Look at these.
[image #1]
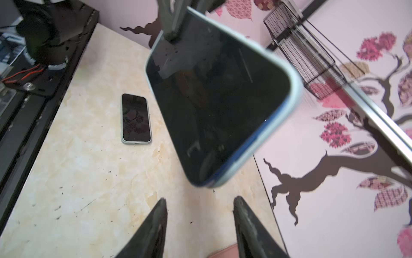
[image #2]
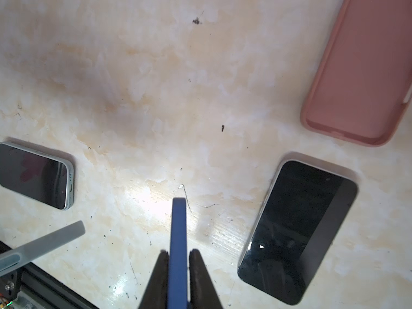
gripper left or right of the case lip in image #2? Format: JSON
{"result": "right"}
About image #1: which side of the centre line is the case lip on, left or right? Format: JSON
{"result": "right"}
